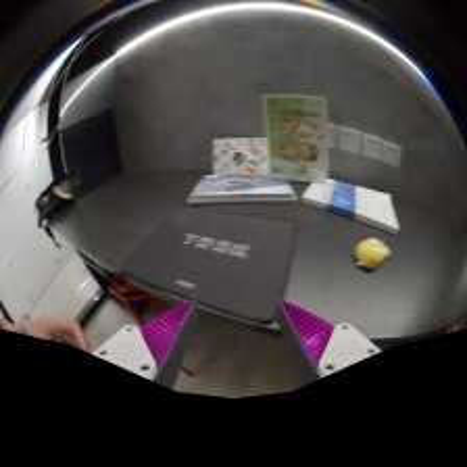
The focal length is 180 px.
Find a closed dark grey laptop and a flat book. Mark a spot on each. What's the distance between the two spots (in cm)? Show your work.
Closed dark grey laptop: at (209, 255), depth ≈ 31.2 cm
Flat book: at (242, 190), depth ≈ 48.8 cm
Difference in the image plane ≈ 16.7 cm
Depth difference = 48.8 - 31.2 = 17.6 cm
Total distance = √(difference in the image plane² + depth difference²) = √(16.7² + 17.6²) = 24.3 cm
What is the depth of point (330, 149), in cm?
53.2
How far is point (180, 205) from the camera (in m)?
0.483
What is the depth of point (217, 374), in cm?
74.0
